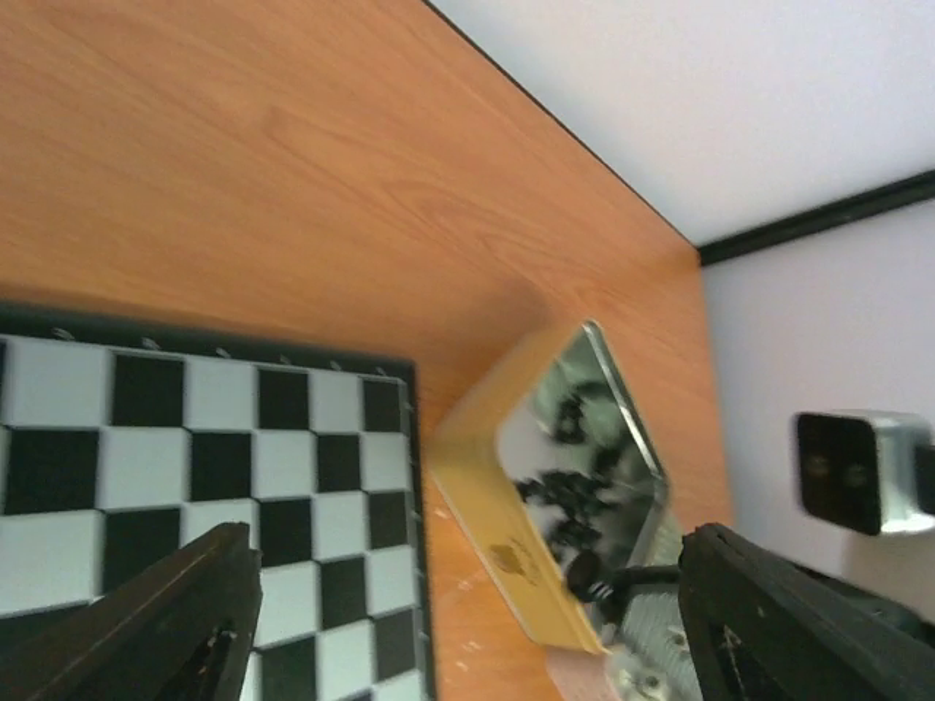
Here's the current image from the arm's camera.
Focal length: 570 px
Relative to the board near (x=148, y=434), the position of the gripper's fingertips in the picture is lower.
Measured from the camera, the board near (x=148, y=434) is 23.4 cm away.
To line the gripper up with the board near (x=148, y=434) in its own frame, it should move 13.3 cm left and 5.7 cm down.
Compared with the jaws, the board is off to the left.
